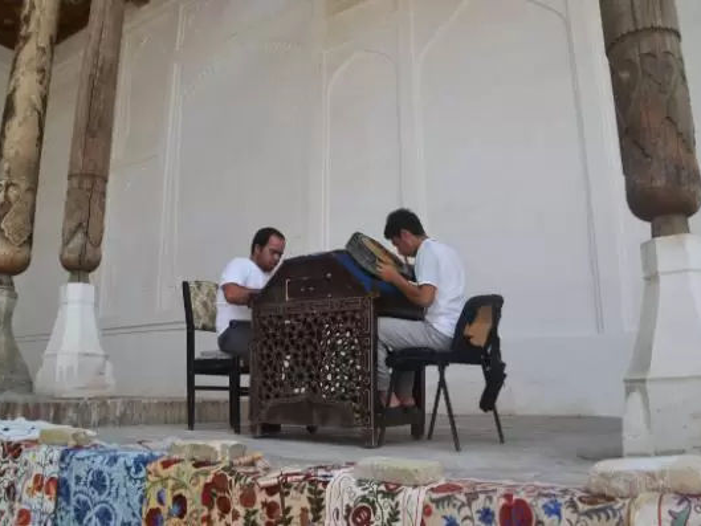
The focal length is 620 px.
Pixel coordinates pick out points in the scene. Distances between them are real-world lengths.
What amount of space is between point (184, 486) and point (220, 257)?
202 inches

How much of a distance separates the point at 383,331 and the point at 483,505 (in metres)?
1.31

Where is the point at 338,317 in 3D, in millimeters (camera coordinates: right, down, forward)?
(-50, 228, 2590)

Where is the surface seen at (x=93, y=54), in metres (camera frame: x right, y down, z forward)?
(-2.03, -1.64, 4.86)

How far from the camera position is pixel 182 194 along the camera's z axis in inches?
287

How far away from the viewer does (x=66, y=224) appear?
449 cm

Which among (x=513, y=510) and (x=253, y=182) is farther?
(x=253, y=182)

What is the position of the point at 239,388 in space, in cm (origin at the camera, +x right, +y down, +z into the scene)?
(-59, 67, 327)

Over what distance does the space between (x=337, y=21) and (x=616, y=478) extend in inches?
235

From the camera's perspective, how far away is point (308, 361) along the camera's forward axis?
2.65 metres

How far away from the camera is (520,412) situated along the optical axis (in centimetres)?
466

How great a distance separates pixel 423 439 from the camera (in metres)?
2.92

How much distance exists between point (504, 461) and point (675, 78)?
1.38 metres

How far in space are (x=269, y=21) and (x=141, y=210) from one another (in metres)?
2.78

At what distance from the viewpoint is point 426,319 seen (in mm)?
2726

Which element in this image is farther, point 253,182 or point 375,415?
point 253,182

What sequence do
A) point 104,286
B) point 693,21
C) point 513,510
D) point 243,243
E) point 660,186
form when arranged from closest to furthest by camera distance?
1. point 513,510
2. point 660,186
3. point 693,21
4. point 243,243
5. point 104,286

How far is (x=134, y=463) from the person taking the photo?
187 centimetres

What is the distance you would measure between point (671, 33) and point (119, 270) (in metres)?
6.95

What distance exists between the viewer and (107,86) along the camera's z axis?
4841 mm

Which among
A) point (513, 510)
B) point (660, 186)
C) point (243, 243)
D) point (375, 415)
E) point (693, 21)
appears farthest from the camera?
point (243, 243)

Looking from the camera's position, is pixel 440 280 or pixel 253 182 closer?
pixel 440 280

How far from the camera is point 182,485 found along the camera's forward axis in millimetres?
1748
